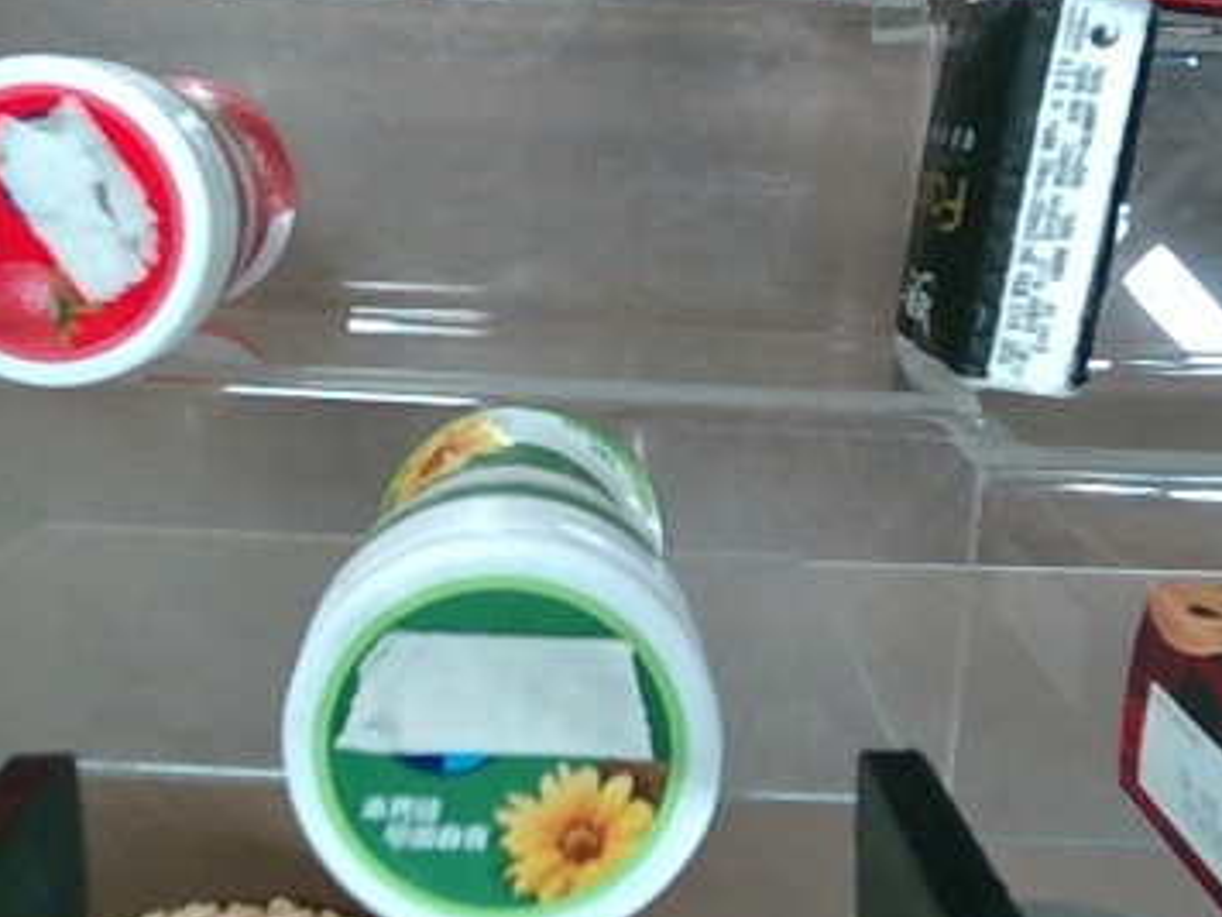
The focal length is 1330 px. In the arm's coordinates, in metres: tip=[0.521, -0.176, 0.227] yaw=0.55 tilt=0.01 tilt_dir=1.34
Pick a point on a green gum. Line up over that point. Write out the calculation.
Green gum: pixel (499, 729)
Where the gripper would land: (478, 737)
Gap right in the picture ≈ 0.002 m
Gap up in the picture ≈ 0.001 m
Picture right, in the arm's axes = (cos(yaw), sin(yaw)) = (cos(0.55), sin(0.55)) = (0.853, 0.523)
Picture up, in the arm's axes = (-sin(yaw), cos(yaw)) = (-0.523, 0.853)
Move = gap right × picture right + gap up × picture up = 0.002 × (0.853, 0.523) + 0.001 × (-0.523, 0.853) = (0.001, 0.002) m
Goal = tip + move = (0.521, -0.176) + (0.001, 0.002) = (0.522, -0.174) m
Distance to move = √(0.001² + 0.002²) = 0.002 m
Lined up already (within 0.02 m)? 0.002 < 0.02, so yes
